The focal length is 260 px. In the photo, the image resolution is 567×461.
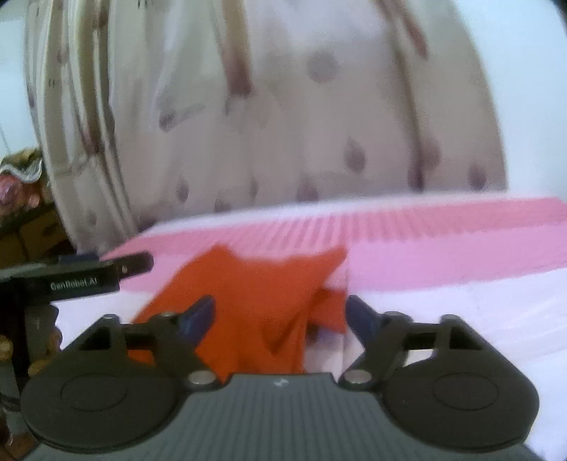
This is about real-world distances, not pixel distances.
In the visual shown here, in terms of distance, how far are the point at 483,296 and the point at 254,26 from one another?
689mm

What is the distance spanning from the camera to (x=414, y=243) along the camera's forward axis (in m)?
0.365

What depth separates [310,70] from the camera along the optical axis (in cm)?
51.6

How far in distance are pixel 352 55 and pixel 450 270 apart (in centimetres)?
49.8

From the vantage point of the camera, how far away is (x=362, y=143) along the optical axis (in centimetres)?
56.7

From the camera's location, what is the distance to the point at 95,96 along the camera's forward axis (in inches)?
23.88

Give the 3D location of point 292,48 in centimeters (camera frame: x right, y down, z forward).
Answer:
(1.8, -44.9, 50.0)

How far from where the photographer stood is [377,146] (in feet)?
1.840

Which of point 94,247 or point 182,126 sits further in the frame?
point 94,247

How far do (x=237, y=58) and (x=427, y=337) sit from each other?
63.2 cm

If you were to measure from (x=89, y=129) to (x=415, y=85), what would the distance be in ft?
3.160

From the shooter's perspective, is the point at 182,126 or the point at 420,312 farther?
the point at 182,126

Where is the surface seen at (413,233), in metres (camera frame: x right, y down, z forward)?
(0.212, -0.013, 0.399)

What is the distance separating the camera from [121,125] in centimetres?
63.6

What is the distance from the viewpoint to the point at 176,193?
2.487 feet

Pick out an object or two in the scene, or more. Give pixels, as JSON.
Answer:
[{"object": "orange garment", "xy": [255, 284]}]

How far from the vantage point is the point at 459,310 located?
0.217 meters

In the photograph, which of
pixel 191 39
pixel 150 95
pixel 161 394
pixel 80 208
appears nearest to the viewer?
pixel 161 394
